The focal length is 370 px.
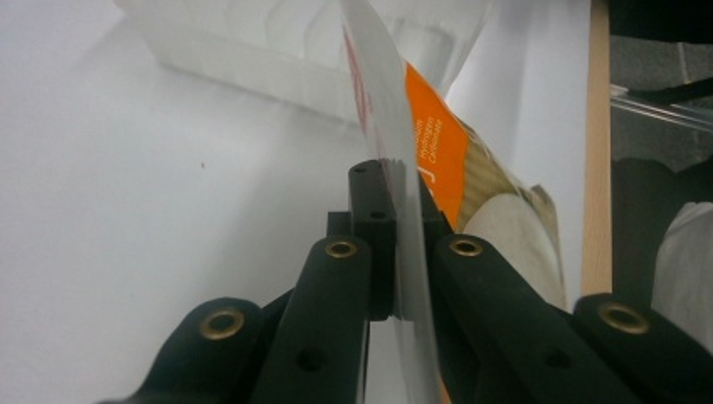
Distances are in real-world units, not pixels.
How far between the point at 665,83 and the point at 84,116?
1.70 metres

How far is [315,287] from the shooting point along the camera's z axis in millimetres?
66

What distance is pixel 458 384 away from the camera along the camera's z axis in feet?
0.23

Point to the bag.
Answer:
(438, 143)

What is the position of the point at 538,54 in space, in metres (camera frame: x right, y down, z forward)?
(0.152, -0.123, 0.302)

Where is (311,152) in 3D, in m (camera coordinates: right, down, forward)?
(-0.029, -0.033, 0.239)

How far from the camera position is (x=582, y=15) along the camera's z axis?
1.079 ft

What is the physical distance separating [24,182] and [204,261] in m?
0.13

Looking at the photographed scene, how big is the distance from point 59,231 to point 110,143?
0.207 feet

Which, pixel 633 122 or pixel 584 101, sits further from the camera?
pixel 633 122

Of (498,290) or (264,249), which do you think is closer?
(498,290)

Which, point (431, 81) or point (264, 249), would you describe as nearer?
point (264, 249)

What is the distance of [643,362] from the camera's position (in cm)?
5.2

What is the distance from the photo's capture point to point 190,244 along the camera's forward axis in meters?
0.20

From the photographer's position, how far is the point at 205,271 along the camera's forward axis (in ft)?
0.65

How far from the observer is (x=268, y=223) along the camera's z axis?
213 mm

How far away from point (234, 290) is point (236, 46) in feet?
0.50

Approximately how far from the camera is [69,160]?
227mm
